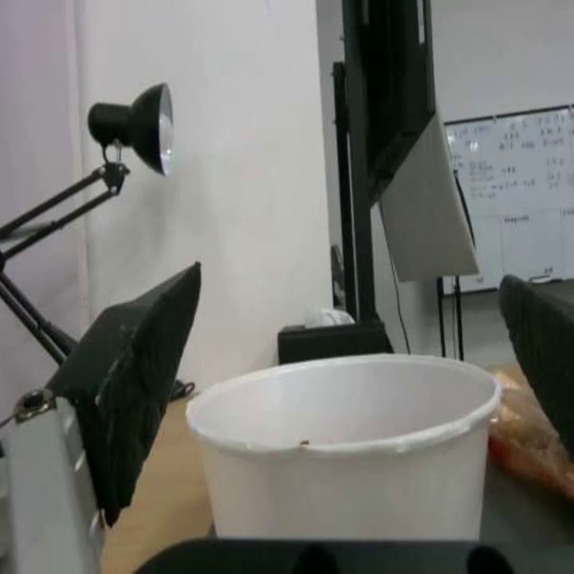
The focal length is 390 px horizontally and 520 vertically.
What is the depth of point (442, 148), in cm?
167.9
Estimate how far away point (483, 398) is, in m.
0.28
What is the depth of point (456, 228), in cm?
178.1
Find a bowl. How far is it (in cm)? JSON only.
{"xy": [342, 446], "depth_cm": 20.6}
